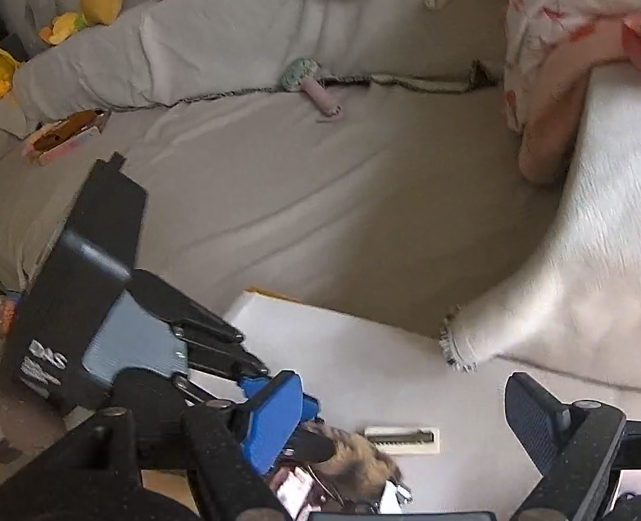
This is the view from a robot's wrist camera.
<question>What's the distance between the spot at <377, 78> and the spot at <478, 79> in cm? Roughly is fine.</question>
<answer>19</answer>
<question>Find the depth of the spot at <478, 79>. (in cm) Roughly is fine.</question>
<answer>75</answer>
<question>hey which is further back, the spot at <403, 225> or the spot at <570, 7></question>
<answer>spot at <403, 225></answer>
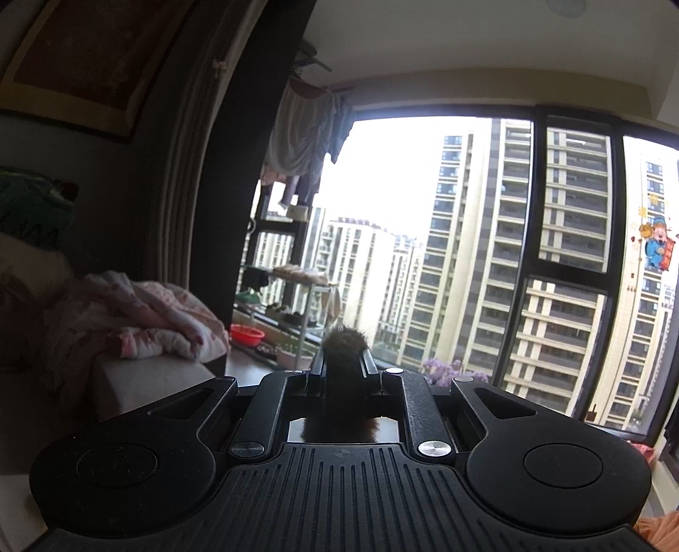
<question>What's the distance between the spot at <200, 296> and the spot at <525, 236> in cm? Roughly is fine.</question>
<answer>196</answer>
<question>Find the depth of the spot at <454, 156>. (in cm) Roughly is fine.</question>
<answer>228</answer>
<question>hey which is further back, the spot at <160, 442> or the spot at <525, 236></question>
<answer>spot at <525, 236></answer>
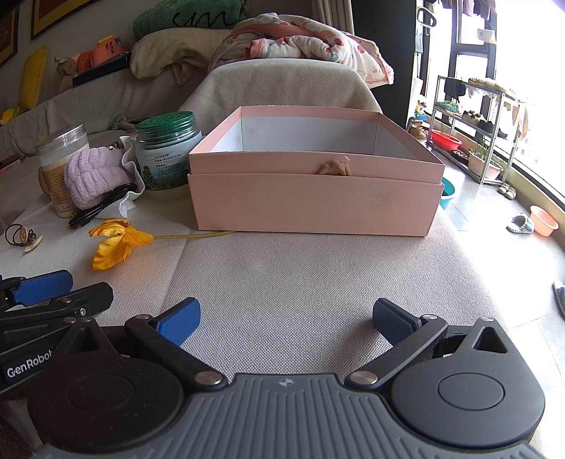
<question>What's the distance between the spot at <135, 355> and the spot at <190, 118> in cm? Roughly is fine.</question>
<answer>23</answer>
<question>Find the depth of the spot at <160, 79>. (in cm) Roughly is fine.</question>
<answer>83</answer>
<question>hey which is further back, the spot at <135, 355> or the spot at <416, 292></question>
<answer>spot at <416, 292></answer>
